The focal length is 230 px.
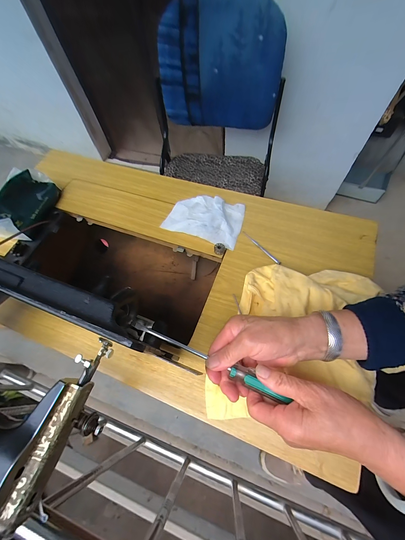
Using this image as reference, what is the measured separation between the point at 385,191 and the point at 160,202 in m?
1.387

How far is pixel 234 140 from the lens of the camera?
1.076 metres

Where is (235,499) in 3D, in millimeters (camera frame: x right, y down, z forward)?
(78, 536, 537)

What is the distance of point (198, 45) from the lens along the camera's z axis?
2.558ft

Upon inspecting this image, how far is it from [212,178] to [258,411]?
93.1 cm

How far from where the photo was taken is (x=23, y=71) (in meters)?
1.242

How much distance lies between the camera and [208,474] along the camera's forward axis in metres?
0.686

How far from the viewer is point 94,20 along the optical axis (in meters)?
1.011

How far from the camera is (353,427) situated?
207mm

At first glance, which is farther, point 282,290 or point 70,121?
point 70,121

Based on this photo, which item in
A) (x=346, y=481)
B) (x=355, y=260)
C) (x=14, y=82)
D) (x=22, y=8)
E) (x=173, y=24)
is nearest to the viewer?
(x=346, y=481)

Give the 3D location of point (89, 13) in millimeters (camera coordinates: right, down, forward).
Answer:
(-487, -1102, 988)

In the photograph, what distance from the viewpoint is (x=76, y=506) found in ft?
1.959

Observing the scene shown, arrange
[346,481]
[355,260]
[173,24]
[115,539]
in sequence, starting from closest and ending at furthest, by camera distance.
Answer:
[346,481], [355,260], [115,539], [173,24]

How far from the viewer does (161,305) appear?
62.5 cm

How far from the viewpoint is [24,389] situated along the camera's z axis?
78.8 centimetres

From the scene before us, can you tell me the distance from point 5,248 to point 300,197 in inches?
53.76

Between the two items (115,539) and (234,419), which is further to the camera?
(115,539)

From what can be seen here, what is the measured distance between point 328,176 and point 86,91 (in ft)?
4.731

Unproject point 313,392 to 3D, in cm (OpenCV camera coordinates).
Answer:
(11.1, 12.2, 22.9)

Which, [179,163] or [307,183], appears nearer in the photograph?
[179,163]

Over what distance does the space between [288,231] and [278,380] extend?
291mm

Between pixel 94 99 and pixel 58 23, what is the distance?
0.317 metres
